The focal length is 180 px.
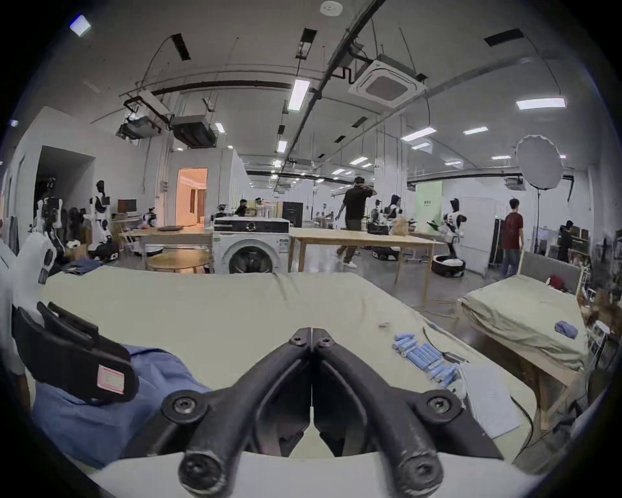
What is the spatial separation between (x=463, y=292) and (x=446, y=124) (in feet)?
19.947

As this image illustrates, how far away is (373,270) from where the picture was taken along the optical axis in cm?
325.5

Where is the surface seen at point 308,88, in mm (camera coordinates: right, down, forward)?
(-39, -3121, 2679)

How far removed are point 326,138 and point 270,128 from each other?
2979 millimetres

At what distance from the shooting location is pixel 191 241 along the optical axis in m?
1.322

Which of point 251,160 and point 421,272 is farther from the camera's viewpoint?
point 251,160

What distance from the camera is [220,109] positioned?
17.681ft

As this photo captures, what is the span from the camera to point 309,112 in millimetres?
3927

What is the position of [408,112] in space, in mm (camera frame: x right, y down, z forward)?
(3549, -4949, 4859)

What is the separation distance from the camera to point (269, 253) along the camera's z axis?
54.06 inches

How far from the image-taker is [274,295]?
0.709 m

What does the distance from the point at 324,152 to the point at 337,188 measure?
2419mm

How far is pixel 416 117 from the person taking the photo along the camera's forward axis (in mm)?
5010

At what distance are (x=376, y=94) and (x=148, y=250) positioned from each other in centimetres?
520.6

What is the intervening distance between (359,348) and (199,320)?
1.552 ft

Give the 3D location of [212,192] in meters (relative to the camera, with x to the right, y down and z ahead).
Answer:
(-3.278, -1.869, 5.374)

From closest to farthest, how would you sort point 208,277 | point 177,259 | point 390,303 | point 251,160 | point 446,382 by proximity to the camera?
point 446,382
point 390,303
point 208,277
point 177,259
point 251,160

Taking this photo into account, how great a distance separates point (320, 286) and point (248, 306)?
0.359m

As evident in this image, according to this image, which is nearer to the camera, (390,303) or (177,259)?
(390,303)

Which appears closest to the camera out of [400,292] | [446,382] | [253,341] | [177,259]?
[446,382]

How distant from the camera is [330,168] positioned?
8.274 metres

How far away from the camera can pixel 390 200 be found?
6.036m

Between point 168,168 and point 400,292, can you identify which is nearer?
point 400,292
